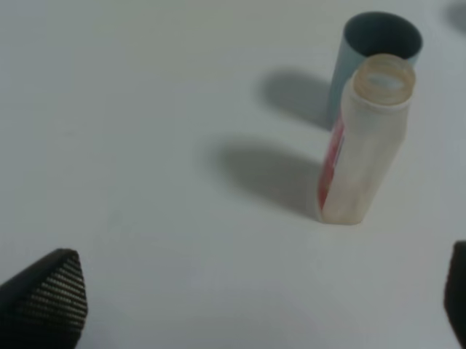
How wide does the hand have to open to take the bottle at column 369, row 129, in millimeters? 49mm
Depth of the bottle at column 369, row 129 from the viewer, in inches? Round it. 12in
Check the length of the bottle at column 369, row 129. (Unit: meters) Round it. 0.15m
